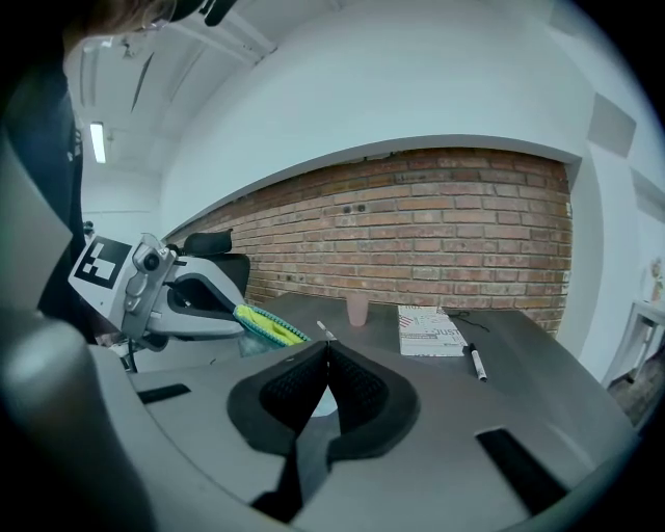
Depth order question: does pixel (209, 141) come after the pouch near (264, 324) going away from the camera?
yes
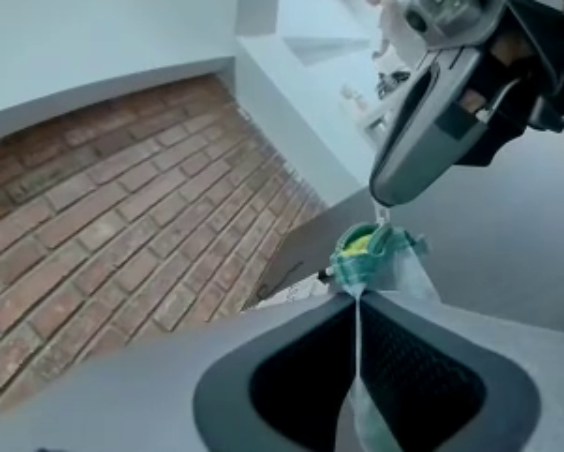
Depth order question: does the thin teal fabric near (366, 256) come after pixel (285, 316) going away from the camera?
yes
